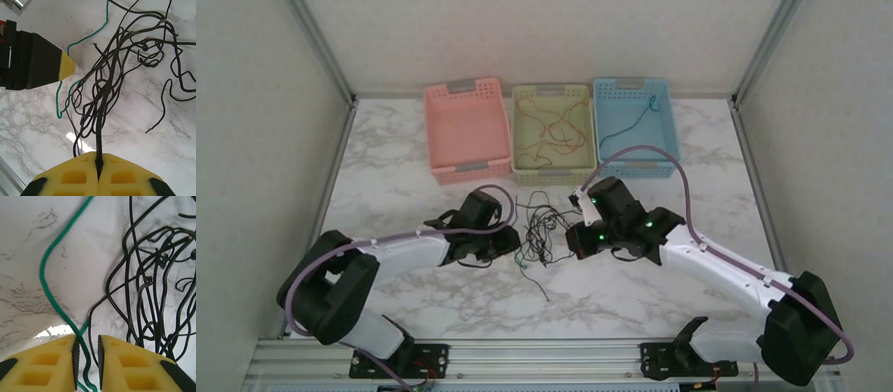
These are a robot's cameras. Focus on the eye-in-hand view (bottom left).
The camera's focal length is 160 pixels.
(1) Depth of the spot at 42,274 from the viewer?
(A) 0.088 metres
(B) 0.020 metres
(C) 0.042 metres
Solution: (A) 0.088 metres
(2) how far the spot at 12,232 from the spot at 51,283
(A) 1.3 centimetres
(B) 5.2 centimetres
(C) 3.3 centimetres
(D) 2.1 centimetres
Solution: (C) 3.3 centimetres
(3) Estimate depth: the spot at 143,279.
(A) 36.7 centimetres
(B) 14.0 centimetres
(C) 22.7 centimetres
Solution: (B) 14.0 centimetres
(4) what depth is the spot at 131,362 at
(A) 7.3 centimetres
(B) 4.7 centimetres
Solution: (A) 7.3 centimetres
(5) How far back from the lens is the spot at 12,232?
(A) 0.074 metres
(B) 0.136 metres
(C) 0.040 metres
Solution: (A) 0.074 metres
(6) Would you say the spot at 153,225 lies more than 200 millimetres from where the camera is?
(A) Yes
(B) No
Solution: (B) No
